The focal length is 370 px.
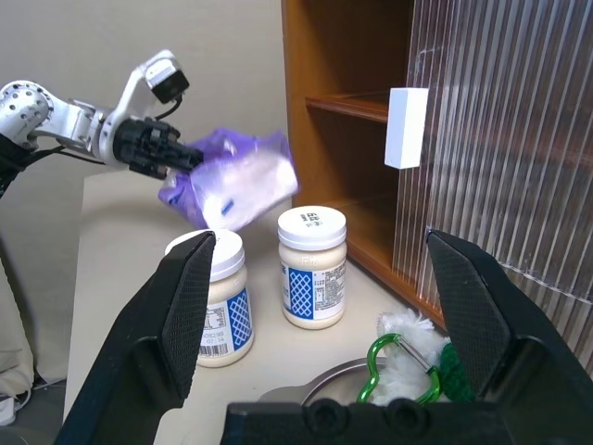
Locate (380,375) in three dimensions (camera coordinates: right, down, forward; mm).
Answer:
(43, 73, 174)

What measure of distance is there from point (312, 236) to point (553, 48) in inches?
7.18

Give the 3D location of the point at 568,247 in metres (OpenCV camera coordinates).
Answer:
(0.153, 0.014, 0.200)

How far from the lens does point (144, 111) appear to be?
0.39 metres

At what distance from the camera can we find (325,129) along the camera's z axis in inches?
17.76

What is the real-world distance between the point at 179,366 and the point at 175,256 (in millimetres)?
26

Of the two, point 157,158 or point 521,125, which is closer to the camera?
point 521,125

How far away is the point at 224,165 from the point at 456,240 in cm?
25.4

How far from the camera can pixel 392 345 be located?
0.18m

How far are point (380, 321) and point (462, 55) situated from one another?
0.17m

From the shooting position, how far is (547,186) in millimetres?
204

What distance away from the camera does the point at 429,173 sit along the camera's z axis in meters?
0.28

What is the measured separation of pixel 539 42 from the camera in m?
0.19

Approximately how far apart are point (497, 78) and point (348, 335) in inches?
8.58

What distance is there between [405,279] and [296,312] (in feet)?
0.34

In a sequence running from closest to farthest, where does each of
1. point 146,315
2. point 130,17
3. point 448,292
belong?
point 146,315, point 448,292, point 130,17

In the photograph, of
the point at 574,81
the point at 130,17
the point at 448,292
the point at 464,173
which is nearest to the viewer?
the point at 448,292

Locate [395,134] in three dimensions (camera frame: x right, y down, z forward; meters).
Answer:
(0.078, -0.065, 0.274)

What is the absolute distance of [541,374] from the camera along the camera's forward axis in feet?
0.21

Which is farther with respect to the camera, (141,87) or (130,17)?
(130,17)

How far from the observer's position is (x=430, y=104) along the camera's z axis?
0.858 feet

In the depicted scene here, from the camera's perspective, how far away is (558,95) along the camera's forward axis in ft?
0.62
